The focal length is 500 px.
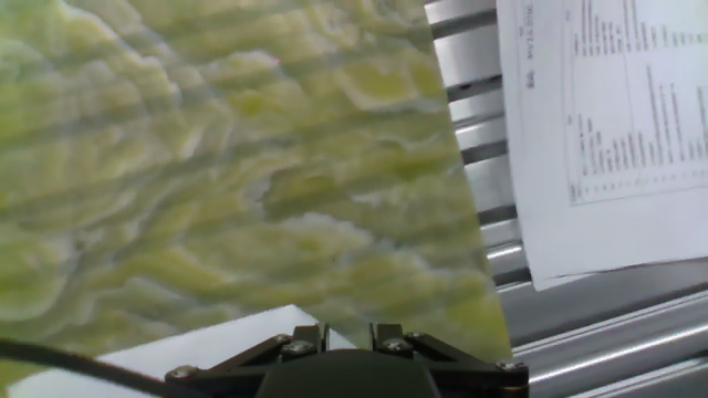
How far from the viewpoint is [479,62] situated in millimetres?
302

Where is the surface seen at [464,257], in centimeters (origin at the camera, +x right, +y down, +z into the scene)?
(6.4, 3.8, 30.0)

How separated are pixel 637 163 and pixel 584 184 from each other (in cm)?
3.6

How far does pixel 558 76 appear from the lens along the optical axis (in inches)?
11.69

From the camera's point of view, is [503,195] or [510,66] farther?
[503,195]

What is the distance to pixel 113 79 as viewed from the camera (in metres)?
0.29

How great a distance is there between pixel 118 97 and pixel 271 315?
153 millimetres

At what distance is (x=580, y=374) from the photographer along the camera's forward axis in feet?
1.00

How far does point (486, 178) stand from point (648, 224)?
4.09 inches

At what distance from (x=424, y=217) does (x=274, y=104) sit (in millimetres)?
111

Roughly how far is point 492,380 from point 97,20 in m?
0.29

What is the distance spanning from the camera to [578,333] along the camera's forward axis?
30.5 cm

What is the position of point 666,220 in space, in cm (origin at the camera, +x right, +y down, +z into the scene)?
(18.9, 1.6, 30.7)

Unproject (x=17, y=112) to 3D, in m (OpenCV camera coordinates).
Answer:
(-0.193, -0.047, 0.285)

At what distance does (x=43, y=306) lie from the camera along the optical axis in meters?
0.28

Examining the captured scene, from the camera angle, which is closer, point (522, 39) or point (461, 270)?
point (522, 39)

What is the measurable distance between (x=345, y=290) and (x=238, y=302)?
63mm

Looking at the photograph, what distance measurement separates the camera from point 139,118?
0.948 feet

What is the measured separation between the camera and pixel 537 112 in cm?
29.5

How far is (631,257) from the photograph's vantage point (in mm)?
306
